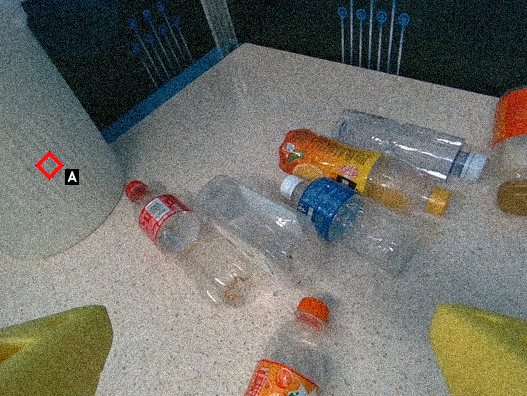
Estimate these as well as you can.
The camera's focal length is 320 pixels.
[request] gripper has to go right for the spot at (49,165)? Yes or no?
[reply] No
